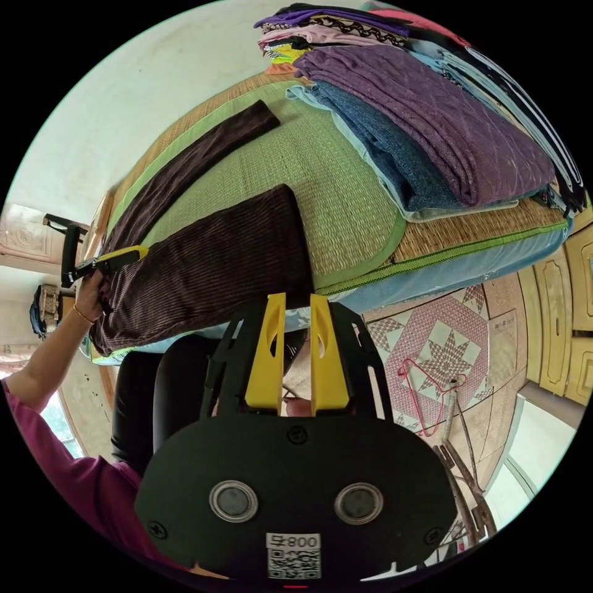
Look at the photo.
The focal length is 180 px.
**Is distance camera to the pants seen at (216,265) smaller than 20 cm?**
no

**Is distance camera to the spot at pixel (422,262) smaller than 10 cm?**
no

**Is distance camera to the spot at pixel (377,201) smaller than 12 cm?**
no

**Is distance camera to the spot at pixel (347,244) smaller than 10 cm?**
no

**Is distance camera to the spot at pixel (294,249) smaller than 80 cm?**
yes

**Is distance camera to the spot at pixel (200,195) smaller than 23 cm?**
no

